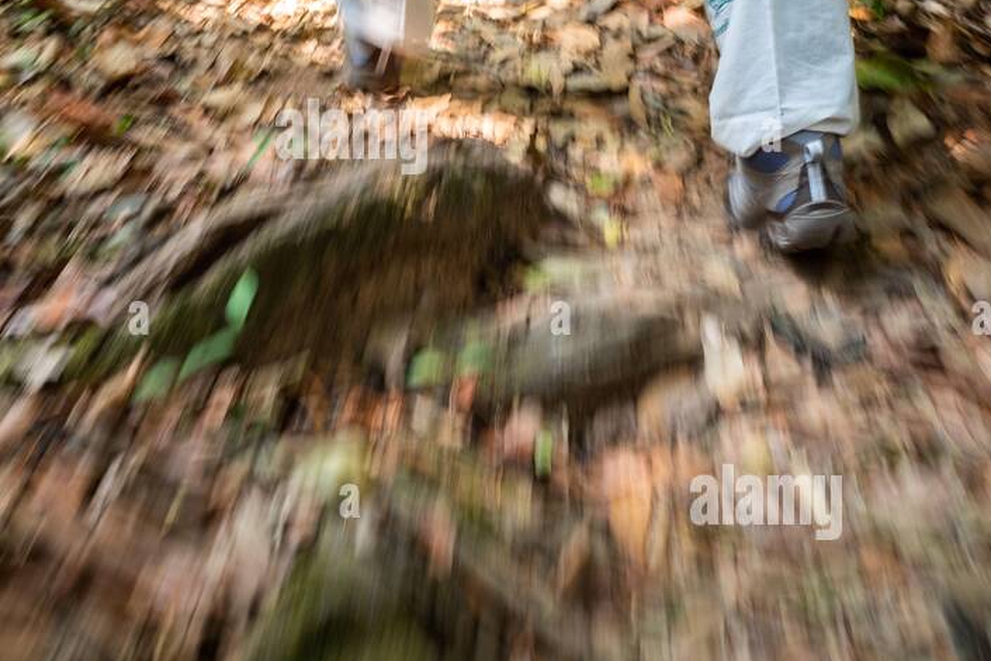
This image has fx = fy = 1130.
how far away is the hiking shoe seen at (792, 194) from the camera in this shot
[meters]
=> 1.077 meters.
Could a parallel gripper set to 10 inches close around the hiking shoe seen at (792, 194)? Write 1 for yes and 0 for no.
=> 1
